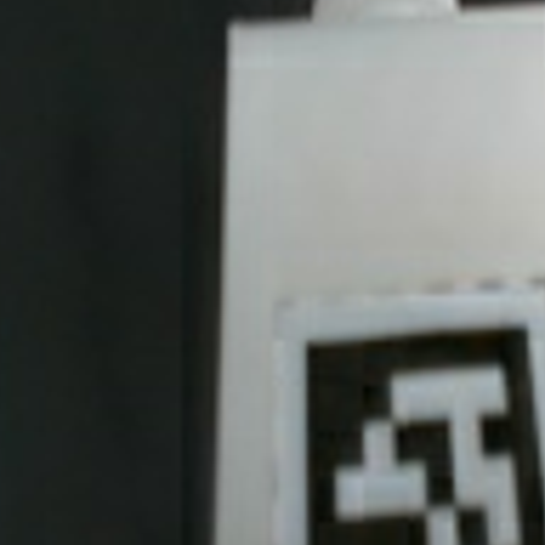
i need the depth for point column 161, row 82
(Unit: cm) Depth: 23.2 centimetres.
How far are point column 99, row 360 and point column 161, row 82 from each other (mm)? That's roughly 44 millimetres.
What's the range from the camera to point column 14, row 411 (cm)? Maybe 24.2 centimetres.
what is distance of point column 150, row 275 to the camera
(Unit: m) 0.237 metres.
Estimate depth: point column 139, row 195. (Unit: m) Close to 0.235 metres.
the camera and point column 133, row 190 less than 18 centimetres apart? no
